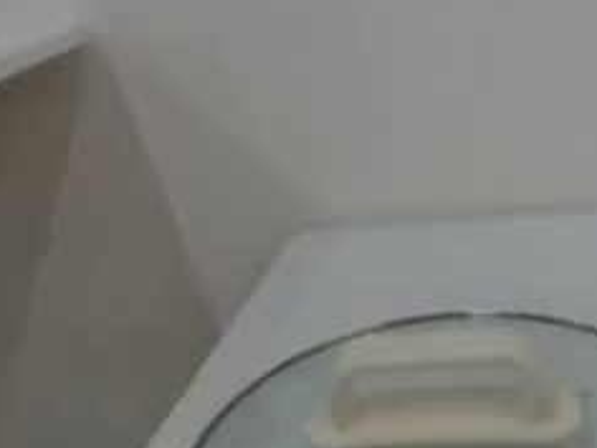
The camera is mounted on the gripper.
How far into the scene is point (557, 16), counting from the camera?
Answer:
roughly 625 millimeters
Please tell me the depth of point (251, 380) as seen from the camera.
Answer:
roughly 523 millimeters
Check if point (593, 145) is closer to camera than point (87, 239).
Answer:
yes
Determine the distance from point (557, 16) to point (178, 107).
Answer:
roughly 328 millimeters
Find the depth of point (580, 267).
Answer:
roughly 577 millimeters
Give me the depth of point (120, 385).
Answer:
roughly 889 millimeters
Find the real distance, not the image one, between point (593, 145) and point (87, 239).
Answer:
roughly 479 millimeters
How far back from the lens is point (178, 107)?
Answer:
roughly 746 millimeters
